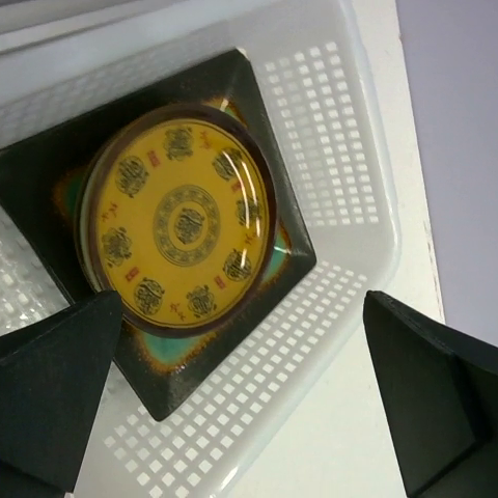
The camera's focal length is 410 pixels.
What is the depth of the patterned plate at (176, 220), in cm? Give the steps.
True size ≈ 14.5 cm
Opposite edges: (133, 324), (222, 113)
Size in the image = sqrt((222 - 133)^2 + (324 - 113)^2) = 229 px
Distance = focal length * true size / size in the image = 410 * 14.5 / 229 = 26.0 cm
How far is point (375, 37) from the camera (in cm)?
48.7
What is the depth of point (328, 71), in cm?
31.2
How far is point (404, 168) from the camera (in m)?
0.573
